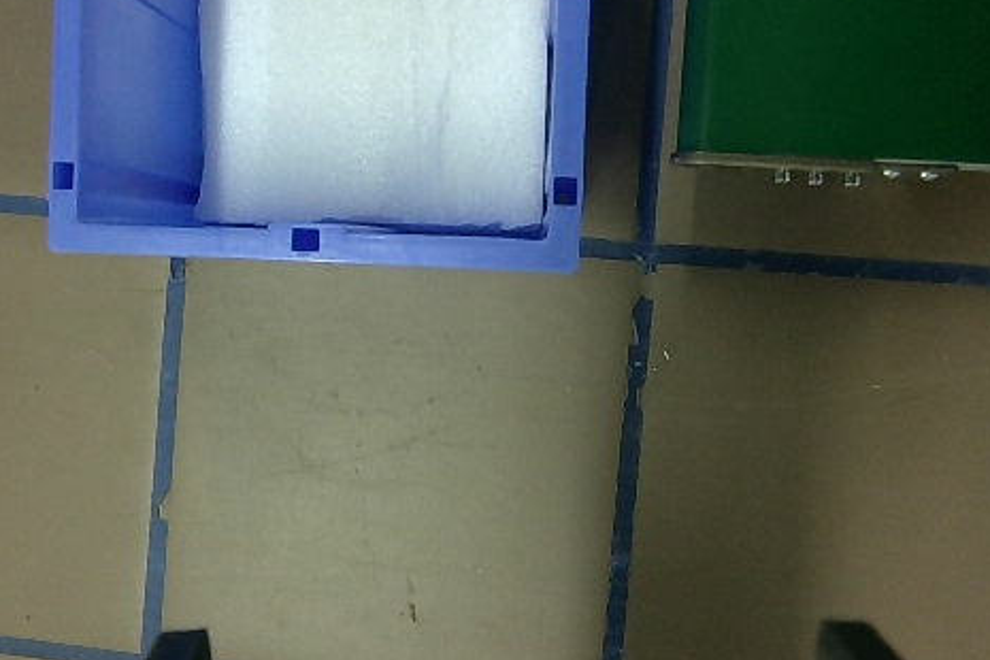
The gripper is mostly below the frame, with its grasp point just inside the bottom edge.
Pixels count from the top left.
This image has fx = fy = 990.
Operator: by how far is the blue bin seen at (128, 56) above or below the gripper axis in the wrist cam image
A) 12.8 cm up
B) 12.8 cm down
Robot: A)
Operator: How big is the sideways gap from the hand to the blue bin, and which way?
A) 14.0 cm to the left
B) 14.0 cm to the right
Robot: A)
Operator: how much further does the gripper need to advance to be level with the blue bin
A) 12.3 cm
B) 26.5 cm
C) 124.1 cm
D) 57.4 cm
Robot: B)
